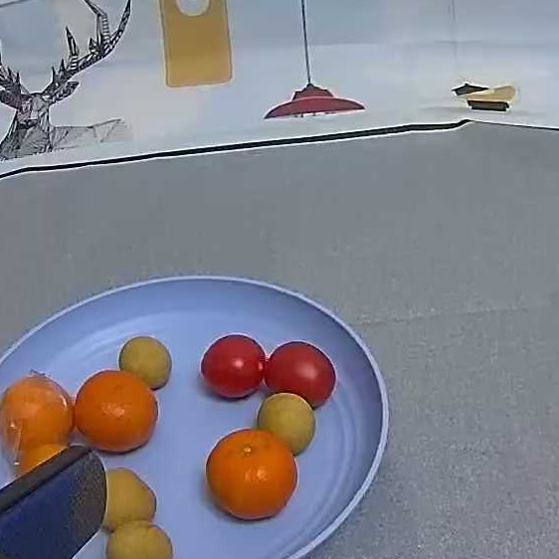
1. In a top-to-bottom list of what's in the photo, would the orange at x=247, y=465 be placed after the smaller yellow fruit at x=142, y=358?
yes
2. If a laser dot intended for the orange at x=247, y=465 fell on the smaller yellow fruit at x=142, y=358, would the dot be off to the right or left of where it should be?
left
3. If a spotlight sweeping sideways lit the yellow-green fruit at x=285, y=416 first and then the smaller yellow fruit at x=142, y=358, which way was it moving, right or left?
left
